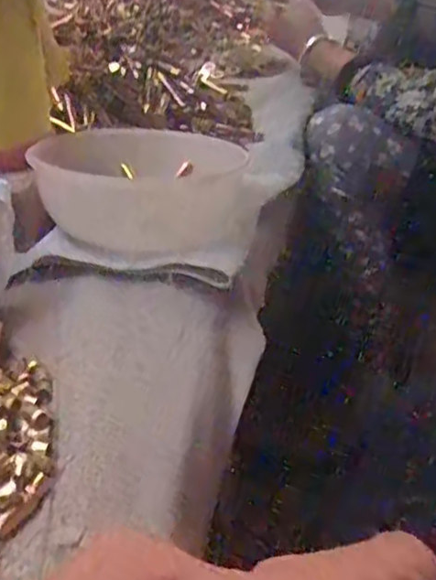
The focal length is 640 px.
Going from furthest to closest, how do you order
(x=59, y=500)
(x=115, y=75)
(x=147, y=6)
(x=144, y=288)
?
(x=147, y=6), (x=115, y=75), (x=144, y=288), (x=59, y=500)

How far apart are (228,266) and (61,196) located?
11.8cm

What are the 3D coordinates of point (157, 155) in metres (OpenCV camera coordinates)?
(-0.051, -0.112, 0.533)

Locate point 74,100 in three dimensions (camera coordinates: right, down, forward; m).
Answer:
(-0.127, -0.168, 0.558)

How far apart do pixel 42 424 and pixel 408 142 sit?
52.7 centimetres

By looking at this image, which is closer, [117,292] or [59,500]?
[59,500]

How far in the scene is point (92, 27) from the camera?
1.939 ft

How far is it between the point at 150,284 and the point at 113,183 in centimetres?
6.7

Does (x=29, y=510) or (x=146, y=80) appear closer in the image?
(x=29, y=510)

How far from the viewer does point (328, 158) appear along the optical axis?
71.0 centimetres

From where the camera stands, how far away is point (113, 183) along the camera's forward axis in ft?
1.27

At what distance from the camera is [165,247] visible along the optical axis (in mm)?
414

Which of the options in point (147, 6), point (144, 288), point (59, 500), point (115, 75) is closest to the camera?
point (59, 500)

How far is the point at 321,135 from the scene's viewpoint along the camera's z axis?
69.7 cm

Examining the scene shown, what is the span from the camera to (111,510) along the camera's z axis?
0.964ft

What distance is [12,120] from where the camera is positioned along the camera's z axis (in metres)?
0.45

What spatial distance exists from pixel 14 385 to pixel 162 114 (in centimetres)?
35.8

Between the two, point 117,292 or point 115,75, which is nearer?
point 117,292

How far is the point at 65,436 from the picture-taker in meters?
0.32

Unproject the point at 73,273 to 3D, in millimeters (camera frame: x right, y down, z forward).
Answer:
(-94, -10, 414)

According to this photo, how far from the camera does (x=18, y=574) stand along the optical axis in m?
0.27

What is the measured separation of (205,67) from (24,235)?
0.47 meters

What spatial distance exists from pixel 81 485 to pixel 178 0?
34.80 inches
